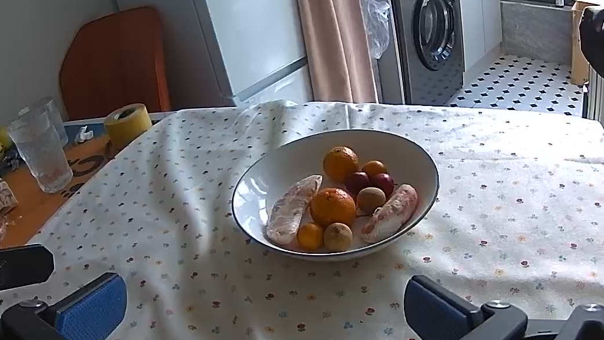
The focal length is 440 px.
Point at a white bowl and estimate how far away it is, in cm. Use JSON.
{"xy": [416, 153], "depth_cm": 43.4}
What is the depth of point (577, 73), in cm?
190.9
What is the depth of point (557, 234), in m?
0.328
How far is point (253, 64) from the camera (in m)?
1.249
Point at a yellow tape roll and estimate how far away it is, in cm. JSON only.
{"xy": [128, 127], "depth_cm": 70.2}
